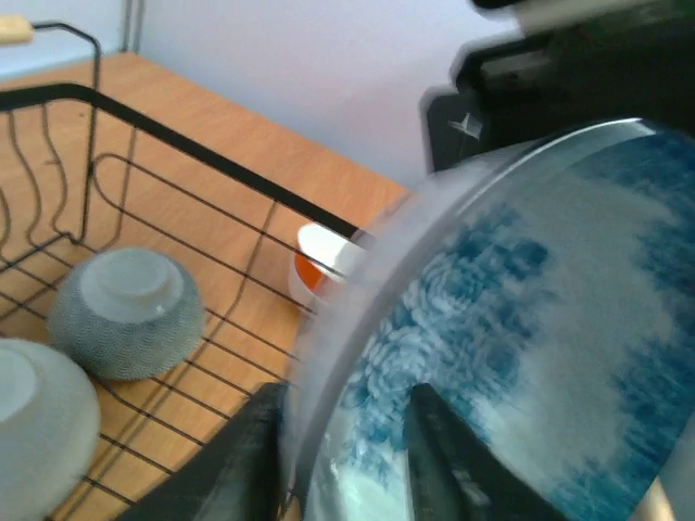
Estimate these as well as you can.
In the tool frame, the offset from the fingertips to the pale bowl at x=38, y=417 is 16.9 cm left, 10.7 cm down and 9.5 cm forward.
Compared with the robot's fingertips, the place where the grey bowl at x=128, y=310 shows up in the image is higher.
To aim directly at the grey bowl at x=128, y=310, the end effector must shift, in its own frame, down.
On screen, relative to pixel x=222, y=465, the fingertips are higher.
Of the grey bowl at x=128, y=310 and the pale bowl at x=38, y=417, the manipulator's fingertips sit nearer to the pale bowl.
